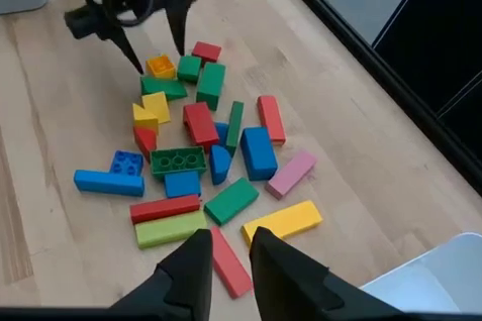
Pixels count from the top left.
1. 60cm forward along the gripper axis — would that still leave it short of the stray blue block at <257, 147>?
nope
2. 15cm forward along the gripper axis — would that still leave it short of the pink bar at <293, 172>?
yep
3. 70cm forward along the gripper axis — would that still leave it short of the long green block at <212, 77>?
nope
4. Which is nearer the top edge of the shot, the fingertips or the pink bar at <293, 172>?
the pink bar at <293, 172>
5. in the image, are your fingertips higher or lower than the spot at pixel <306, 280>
higher
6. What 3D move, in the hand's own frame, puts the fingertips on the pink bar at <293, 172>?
9.9cm right, 7.2cm down and 28.4cm forward
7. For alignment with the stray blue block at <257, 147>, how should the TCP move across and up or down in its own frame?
5.3cm right and 4.3cm down
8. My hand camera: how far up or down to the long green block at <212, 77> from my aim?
3.5cm up
